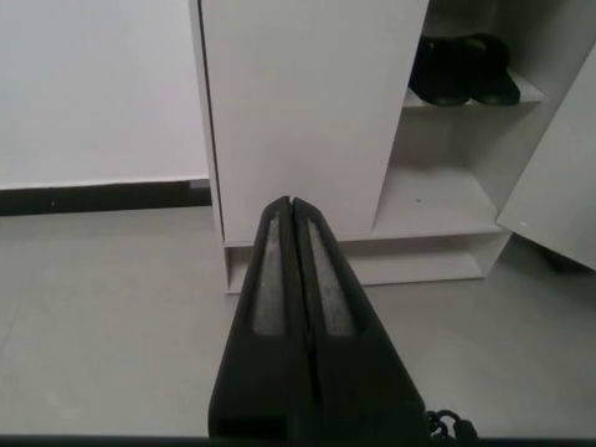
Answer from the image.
Input: Determine the distance from the surface at (x=26, y=272) to the surface at (x=277, y=186). Use cm.
Output: 55.9 centimeters
Input: What's the distance from my viewpoint to the surface at (x=1, y=257)? Use cm.
Output: 77.4 centimeters
Input: Can you tell how far the surface at (x=26, y=272) is from the camera? Use cm.
Output: 75.5 centimeters
Input: So how far is the surface at (x=1, y=257) from the surface at (x=186, y=416)? Use cm.
Output: 51.9 centimeters
